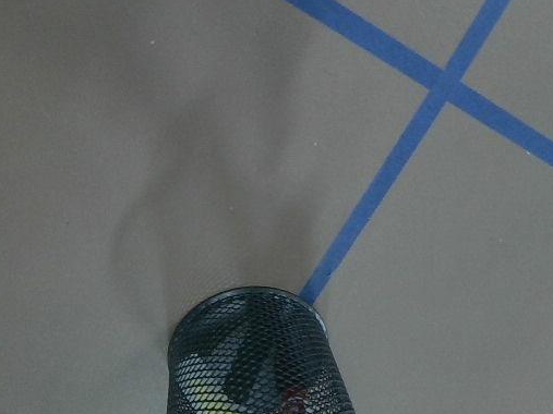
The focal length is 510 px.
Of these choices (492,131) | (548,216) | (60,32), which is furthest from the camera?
(548,216)

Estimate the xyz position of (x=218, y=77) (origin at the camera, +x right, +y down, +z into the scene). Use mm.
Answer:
(-23, -53, 206)

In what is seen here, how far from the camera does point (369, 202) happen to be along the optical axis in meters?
0.239

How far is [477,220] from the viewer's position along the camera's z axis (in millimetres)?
253

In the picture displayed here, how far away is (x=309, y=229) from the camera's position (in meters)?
0.240

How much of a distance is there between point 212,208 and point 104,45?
8.0cm

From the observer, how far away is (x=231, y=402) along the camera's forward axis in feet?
0.646

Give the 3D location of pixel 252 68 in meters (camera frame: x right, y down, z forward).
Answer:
(-0.010, -0.057, 0.207)

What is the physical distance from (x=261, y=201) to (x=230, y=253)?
3.0 centimetres

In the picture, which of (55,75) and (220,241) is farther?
(220,241)

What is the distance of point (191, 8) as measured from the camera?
0.637ft

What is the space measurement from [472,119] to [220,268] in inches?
5.36

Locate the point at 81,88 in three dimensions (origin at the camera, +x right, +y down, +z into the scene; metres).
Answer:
(-0.077, -0.047, 0.200)

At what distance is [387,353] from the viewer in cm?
27.9

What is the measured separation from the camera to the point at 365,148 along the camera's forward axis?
8.98 inches

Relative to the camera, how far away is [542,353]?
29.7 centimetres

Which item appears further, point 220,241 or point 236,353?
point 220,241

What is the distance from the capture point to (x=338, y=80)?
0.701ft

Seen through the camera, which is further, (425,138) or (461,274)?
(461,274)

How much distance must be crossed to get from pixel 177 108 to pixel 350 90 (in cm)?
7.4

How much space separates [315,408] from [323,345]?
0.043 m

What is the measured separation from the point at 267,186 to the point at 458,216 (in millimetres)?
98

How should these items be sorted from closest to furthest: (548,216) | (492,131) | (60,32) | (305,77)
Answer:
(60,32) → (305,77) → (492,131) → (548,216)
